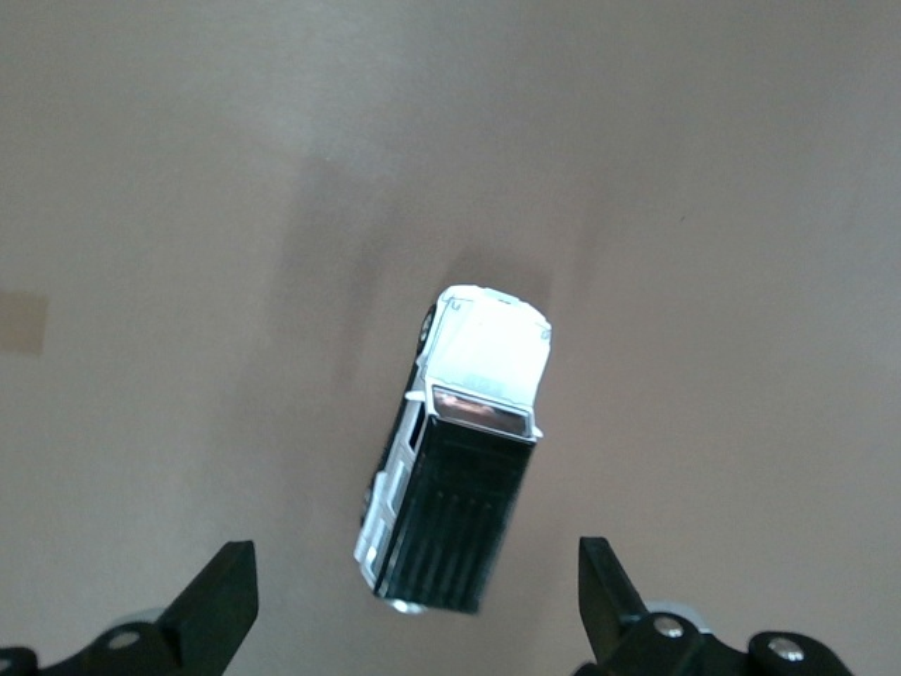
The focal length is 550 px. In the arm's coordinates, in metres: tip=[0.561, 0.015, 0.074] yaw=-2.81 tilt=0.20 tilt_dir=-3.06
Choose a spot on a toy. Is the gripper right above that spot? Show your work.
Toy: at (458, 459)
Where the gripper would land: (407, 500)
Error right in the image ≈ 0.019 m
Error up in the image ≈ 0.013 m
Image right, in the arm's axes = (cos(yaw), sin(yaw)) = (cos(-2.81), sin(-2.81)) = (-0.946, -0.326)
Image up, in the arm's axes = (-sin(yaw), cos(yaw)) = (0.326, -0.946)
Move = error right * image right + error up * image up = 0.019 * (-0.946, -0.326) + 0.013 * (0.326, -0.946) = (-0.014, -0.018) m
Goal = tip + move = (0.561, 0.015) + (-0.014, -0.018) = (0.547, -0.003) m
Length of the move = sqrt((-0.014)^2 + (-0.018)^2) = 0.023 m
Lined up (within 0.02 m)? 0.023 >= 0.02, so no
